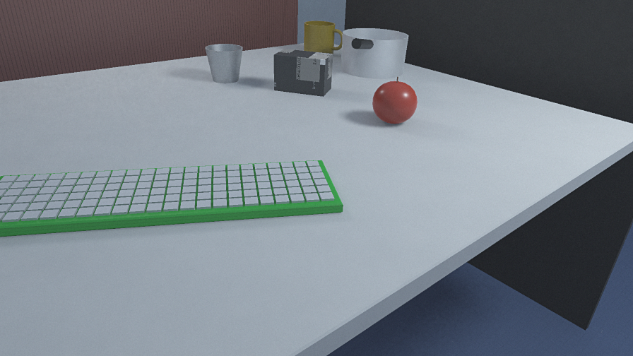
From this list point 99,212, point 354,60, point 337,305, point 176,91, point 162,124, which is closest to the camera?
point 337,305

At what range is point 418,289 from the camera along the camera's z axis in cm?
48.5

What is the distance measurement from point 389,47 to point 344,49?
0.121m

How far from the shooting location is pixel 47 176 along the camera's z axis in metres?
0.596

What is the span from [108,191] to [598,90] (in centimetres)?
105.4

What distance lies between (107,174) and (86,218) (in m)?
0.103

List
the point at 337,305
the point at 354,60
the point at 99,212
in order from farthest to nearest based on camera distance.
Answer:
the point at 354,60
the point at 99,212
the point at 337,305

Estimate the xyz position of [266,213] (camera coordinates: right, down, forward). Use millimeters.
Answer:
(-60, 43, 554)

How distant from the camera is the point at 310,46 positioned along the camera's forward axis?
133.5 centimetres

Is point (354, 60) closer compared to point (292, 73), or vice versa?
point (292, 73)

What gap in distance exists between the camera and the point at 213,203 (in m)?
0.557

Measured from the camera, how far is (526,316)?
4.195ft

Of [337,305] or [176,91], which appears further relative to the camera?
[176,91]

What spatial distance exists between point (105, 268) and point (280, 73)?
645 millimetres

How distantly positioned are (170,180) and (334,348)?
0.319 m

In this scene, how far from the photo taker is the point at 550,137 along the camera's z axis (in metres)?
0.836

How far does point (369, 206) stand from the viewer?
59.2 centimetres

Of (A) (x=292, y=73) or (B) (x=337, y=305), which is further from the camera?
(A) (x=292, y=73)

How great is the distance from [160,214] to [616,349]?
4.029ft

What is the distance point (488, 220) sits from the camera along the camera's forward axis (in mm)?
574

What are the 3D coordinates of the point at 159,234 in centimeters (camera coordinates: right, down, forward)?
(-17.9, 6.5, 51.9)

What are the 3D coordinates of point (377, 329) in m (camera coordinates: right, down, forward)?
(0.162, 0.403, 1.213)

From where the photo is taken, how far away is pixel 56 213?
1.704 feet
